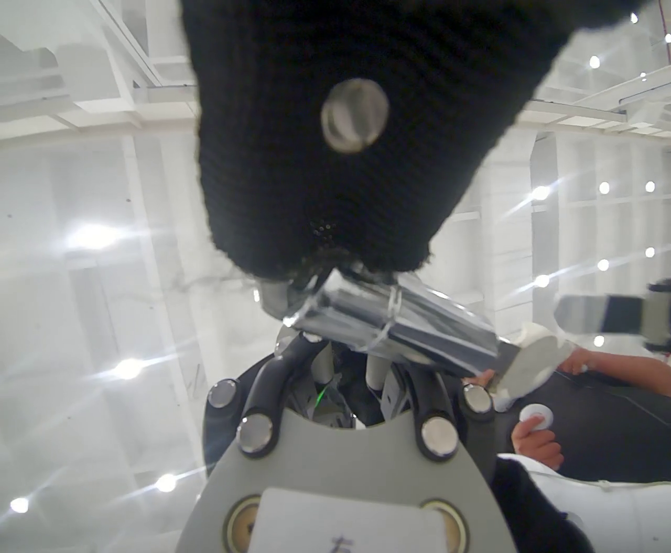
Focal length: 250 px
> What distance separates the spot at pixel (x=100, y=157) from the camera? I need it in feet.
10.8 feet
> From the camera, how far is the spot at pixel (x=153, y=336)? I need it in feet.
12.2 feet
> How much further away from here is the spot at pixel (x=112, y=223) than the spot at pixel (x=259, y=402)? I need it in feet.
10.9 feet
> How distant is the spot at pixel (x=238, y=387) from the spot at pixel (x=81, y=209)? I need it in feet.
16.0 feet
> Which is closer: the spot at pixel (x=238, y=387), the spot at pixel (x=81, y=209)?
The spot at pixel (x=238, y=387)
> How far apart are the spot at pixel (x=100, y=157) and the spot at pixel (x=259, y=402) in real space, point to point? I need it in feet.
16.3 feet
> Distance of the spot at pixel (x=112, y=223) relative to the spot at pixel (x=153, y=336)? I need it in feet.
5.8 feet
